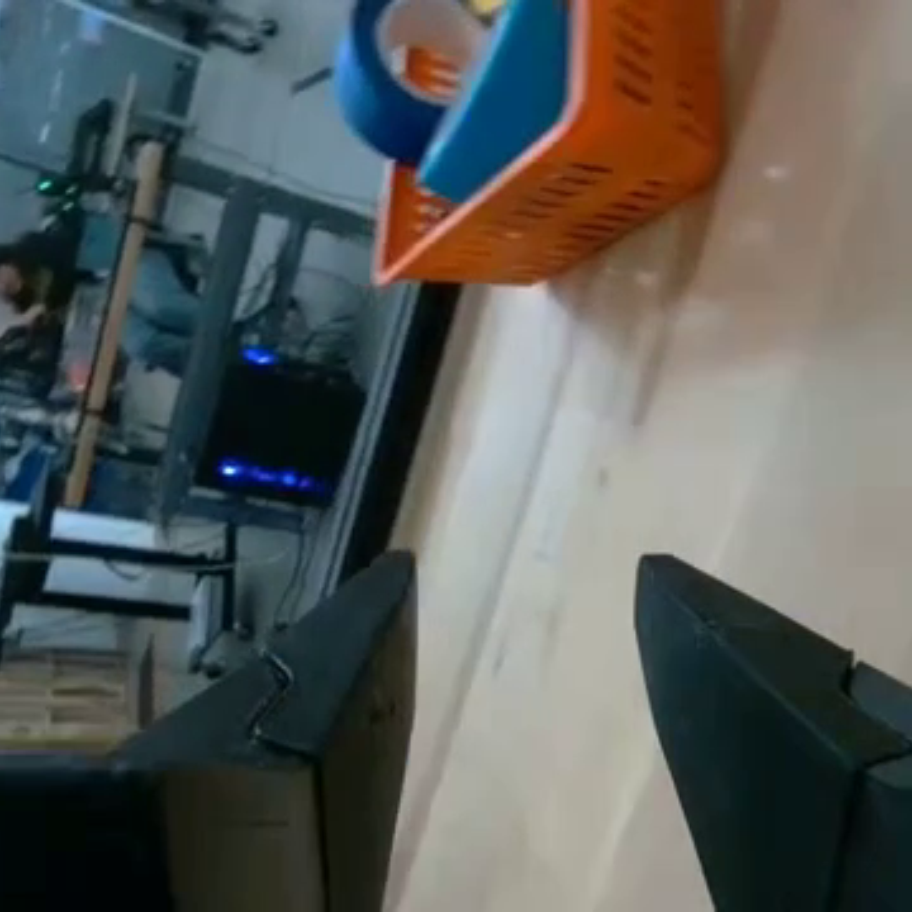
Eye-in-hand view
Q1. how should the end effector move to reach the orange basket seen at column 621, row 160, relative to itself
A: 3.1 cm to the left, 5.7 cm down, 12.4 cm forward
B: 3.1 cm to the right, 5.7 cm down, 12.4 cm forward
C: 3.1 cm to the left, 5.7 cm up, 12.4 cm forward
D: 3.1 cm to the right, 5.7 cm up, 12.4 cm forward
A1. D: 3.1 cm to the right, 5.7 cm up, 12.4 cm forward

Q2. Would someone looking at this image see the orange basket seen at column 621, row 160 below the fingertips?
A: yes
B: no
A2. B: no

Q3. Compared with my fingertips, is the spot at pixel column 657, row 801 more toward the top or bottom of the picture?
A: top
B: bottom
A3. B: bottom

